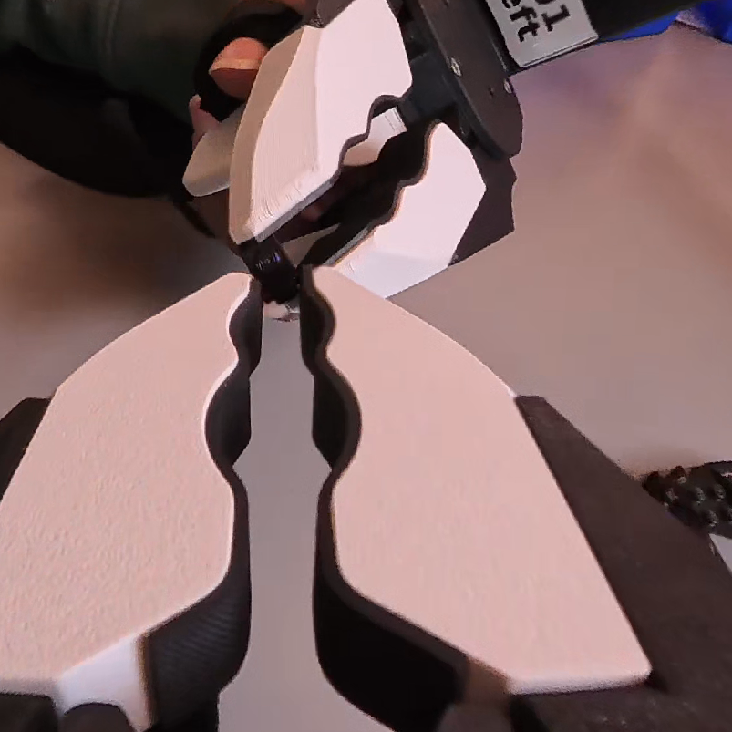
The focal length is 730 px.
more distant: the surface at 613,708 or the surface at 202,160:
surface at 202,160
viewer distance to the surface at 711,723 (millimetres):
65
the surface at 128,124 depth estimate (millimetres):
306
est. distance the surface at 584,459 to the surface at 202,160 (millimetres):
132
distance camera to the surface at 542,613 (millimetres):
72
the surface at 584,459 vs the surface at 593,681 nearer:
surface at 593,681
